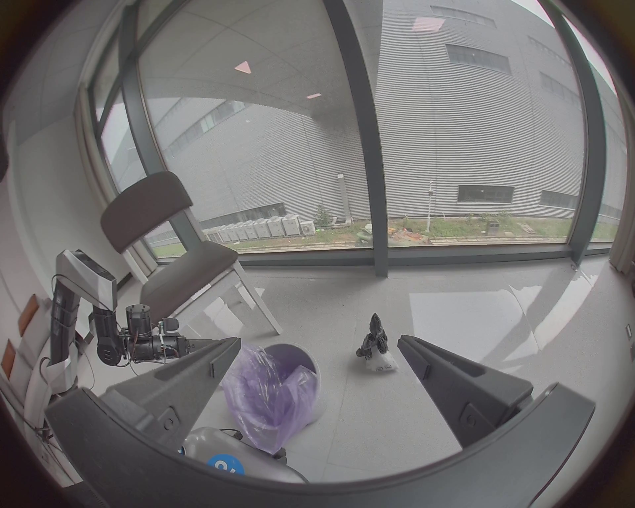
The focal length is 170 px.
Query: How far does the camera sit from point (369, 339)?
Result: Point (369, 339) sits about 495 mm away.
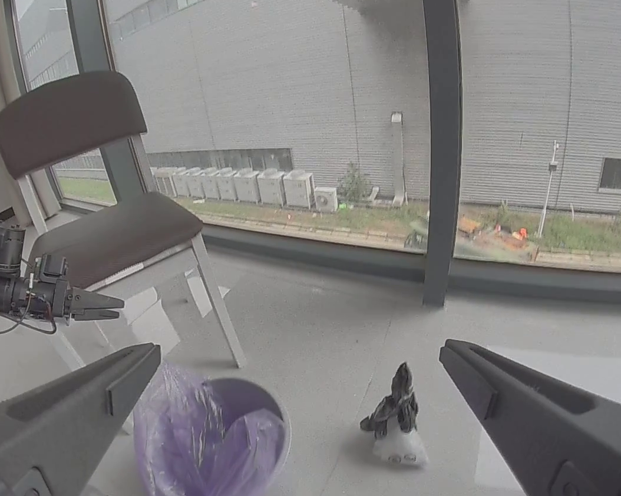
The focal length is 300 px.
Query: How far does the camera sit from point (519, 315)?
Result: Point (519, 315) sits about 767 mm away.
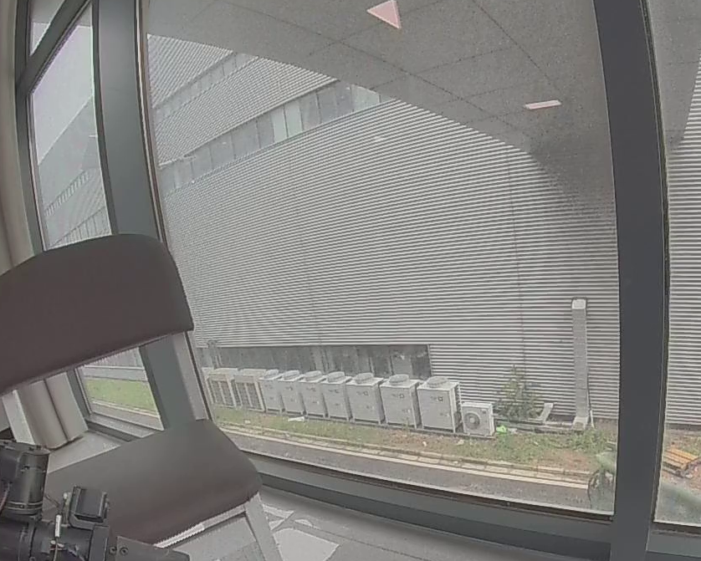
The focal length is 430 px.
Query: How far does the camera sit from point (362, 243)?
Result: Point (362, 243) sits about 977 mm away.
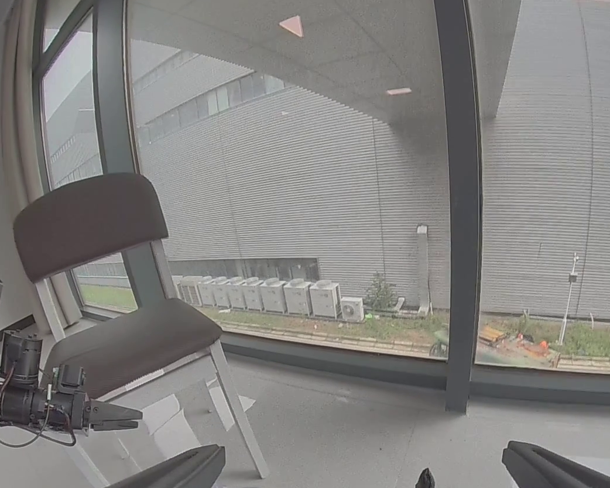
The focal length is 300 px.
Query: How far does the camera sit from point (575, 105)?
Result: Point (575, 105) sits about 514 mm away.
